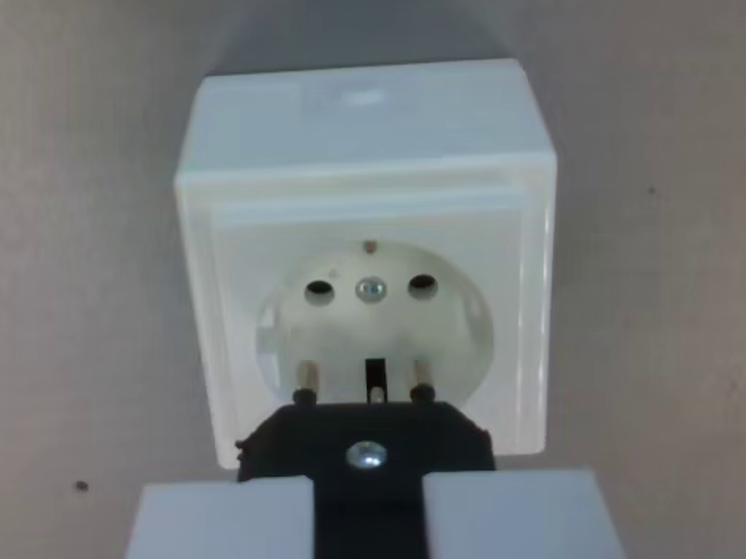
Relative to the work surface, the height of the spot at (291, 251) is 50 mm.
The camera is 185 mm above the work surface.
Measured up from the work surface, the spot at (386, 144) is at 39 mm.
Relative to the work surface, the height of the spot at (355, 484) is 99 mm.
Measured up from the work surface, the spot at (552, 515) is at 108 mm.
